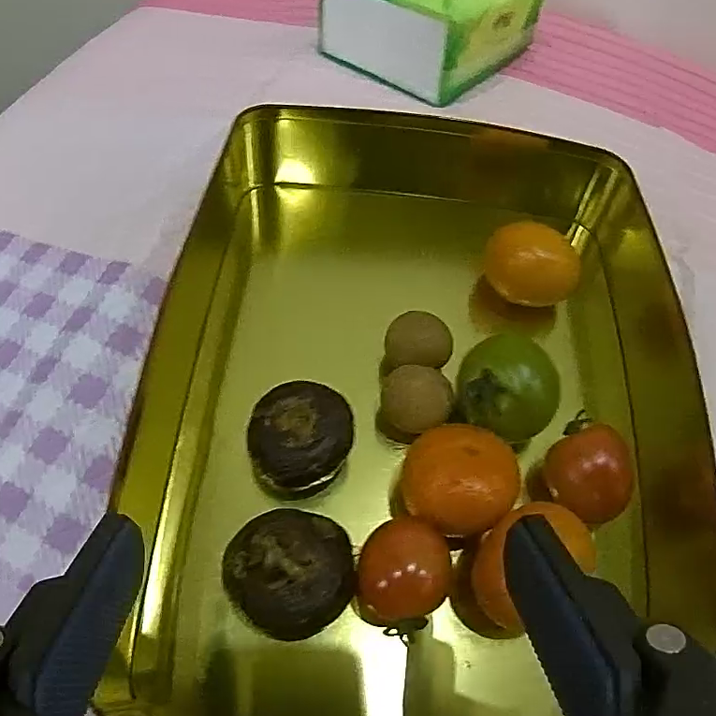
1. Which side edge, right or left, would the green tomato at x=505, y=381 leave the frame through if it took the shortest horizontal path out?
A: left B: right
B
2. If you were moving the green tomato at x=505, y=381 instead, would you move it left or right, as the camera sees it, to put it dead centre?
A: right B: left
B
